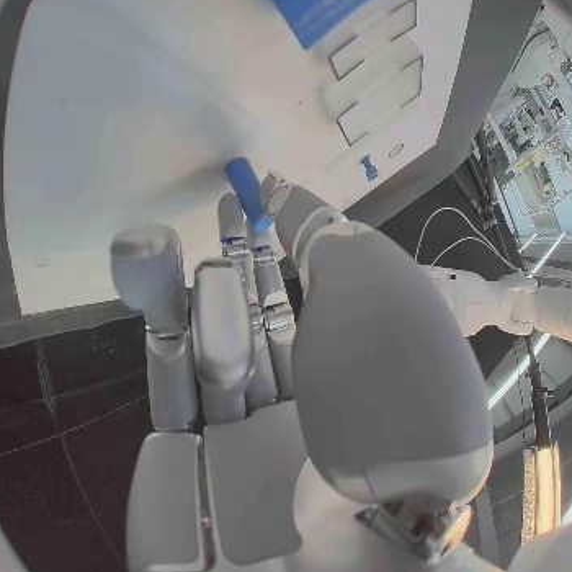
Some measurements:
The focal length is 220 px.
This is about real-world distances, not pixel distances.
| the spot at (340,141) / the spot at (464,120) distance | 10.9 in. |
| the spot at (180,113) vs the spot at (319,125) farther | The spot at (319,125). |
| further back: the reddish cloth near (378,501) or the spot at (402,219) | Not in this picture. |
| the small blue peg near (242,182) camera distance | 5.2 in. |
